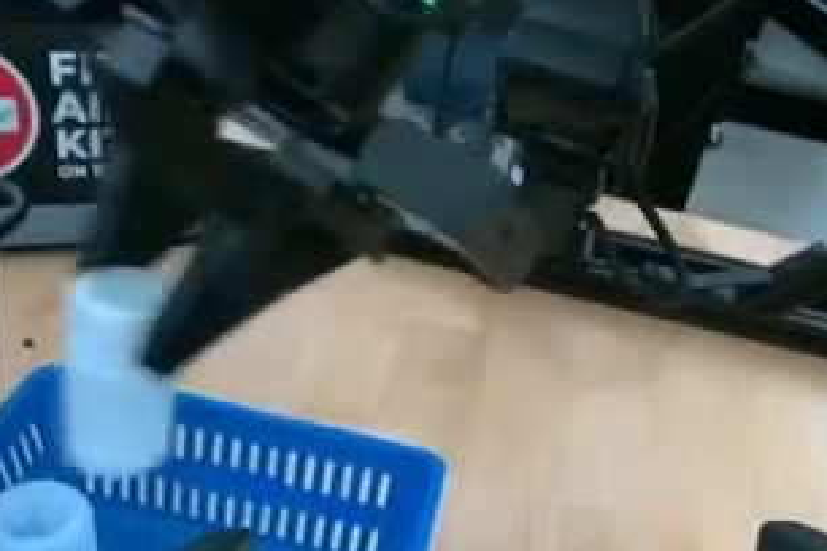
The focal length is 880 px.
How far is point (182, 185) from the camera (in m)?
0.236
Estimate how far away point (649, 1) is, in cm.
46.3
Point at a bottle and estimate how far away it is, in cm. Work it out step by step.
Pixel: (112, 374)
Edges: (117, 268), (117, 479)
Size in pixels = 479 - 268 = 211 px
Physical size ≈ 6.3 cm
Depth = focal length × physical size / size in pixels = 880 × 6.3 / 211 = 26.3 cm
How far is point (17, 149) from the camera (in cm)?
44.0
